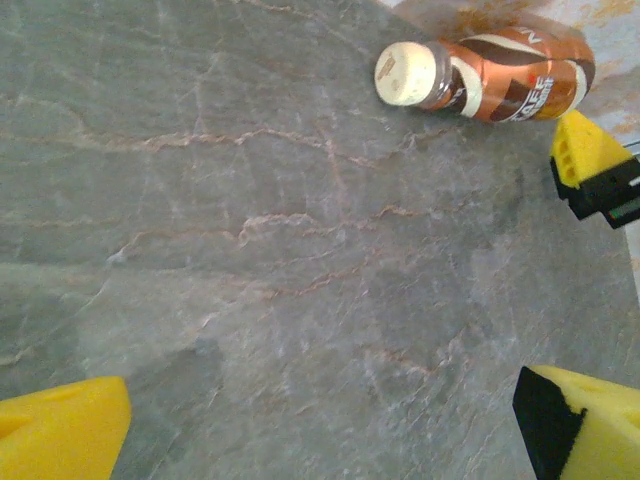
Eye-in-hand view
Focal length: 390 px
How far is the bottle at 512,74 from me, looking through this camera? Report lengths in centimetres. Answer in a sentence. From the lens, the bottle at 512,74 is about 23.1 cm away.
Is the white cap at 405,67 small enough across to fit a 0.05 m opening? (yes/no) yes
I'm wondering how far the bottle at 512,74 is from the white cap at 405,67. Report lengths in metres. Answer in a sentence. A string stretched from the white cap at 405,67 to the bottle at 512,74 would measure 0.074 m.
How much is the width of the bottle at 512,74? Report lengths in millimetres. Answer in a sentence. The real-world width of the bottle at 512,74 is close to 51 mm.
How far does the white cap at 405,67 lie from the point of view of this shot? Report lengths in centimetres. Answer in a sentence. Seen from the camera, the white cap at 405,67 lies at a depth of 20.6 cm.
